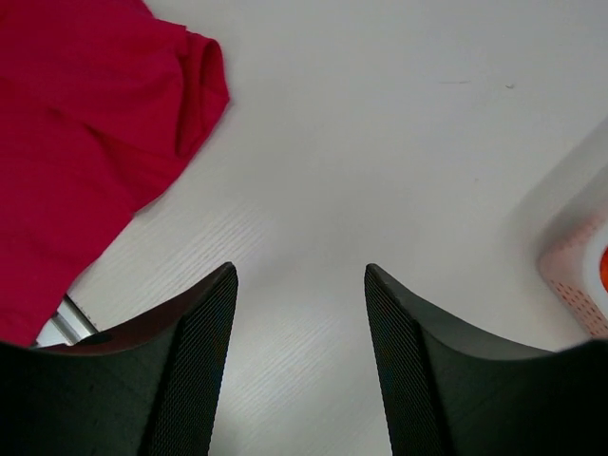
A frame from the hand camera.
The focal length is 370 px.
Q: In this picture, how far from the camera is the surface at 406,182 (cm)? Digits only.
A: 38.5
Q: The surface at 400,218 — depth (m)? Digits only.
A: 0.381
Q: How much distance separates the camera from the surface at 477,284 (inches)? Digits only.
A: 15.2
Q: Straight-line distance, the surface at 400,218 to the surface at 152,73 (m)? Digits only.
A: 0.272
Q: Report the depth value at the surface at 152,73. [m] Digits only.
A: 0.331
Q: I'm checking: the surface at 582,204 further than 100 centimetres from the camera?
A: no
